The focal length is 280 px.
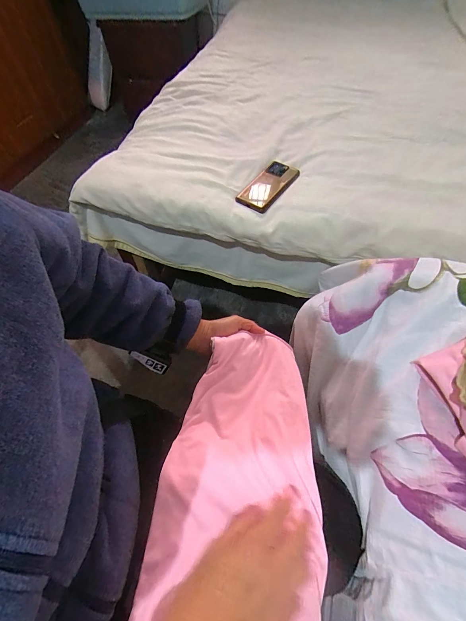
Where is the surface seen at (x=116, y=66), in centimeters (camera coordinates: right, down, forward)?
(-63.9, -133.7, 156.2)

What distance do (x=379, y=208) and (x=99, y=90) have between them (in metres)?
1.944

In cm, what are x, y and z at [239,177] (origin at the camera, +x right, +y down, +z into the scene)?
(1.6, -31.0, 66.1)

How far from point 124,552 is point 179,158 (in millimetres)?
738

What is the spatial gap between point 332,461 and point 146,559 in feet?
0.897

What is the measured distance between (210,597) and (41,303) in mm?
249

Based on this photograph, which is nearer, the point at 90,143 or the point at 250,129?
the point at 250,129

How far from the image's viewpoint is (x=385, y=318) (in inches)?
16.24

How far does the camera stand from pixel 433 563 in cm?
26.3

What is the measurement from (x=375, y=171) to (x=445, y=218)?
0.621ft

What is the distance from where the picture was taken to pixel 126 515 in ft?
1.005

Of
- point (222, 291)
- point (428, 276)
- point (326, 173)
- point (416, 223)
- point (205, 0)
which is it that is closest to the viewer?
point (428, 276)

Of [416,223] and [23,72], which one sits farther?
[23,72]

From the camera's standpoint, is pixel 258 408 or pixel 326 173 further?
pixel 326 173

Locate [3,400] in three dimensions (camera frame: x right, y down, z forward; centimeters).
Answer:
(-12.1, 4.8, 15.0)

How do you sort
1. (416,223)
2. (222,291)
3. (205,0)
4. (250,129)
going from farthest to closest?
(205,0), (222,291), (250,129), (416,223)

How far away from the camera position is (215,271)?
2.574 feet

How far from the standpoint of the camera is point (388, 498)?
0.315 metres

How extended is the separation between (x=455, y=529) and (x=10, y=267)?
1.403 ft

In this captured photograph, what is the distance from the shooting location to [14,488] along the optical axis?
143 mm

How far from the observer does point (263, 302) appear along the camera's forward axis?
1040mm

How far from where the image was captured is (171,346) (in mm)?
451

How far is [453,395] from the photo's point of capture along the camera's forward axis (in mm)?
300
